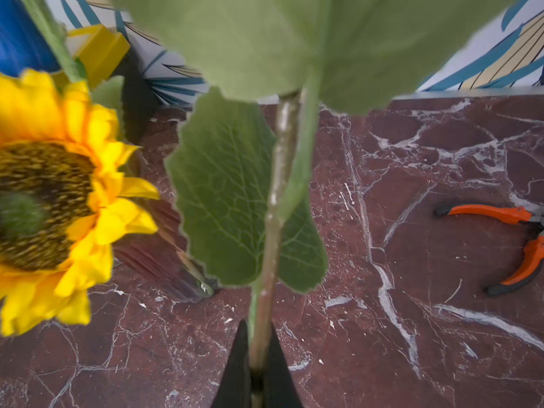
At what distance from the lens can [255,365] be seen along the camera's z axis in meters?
0.071

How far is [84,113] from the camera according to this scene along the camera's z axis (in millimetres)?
88

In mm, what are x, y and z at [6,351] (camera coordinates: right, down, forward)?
(-441, 228, 347)

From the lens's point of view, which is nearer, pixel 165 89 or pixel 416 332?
pixel 416 332

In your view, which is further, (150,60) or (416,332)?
(150,60)

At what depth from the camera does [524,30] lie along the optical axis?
0.360 m

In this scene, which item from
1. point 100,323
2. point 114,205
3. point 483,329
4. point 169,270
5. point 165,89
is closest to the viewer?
point 114,205

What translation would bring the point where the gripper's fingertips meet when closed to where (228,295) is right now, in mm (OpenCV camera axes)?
(-57, 73, 232)

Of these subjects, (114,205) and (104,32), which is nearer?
(114,205)

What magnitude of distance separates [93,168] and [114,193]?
0.057ft

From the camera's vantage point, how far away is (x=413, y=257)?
0.311 meters

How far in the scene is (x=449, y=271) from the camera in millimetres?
298

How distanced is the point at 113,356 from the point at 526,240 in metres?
0.557

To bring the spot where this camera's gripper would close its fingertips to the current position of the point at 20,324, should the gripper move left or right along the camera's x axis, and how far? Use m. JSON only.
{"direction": "left", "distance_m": 0.094}

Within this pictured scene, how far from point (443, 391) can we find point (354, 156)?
29.3cm

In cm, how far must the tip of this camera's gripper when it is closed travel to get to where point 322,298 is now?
23.3

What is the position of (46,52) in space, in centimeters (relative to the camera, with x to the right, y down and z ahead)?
(-14.3, -9.0, 13.2)

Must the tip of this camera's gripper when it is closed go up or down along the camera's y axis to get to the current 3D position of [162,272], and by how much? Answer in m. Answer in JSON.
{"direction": "down", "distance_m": 0.020}

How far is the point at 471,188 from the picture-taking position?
33.8 centimetres

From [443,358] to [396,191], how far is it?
0.638 feet

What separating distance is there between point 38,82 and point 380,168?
1.293 feet

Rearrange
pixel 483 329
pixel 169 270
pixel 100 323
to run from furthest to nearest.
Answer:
pixel 100 323 > pixel 483 329 > pixel 169 270

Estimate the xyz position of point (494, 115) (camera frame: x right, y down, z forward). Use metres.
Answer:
(0.343, -0.128, 0.383)

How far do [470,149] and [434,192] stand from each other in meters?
0.091

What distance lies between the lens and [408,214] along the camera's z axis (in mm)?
337

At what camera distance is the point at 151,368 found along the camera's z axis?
0.990 feet

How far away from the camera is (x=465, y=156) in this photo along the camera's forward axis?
36.1 cm
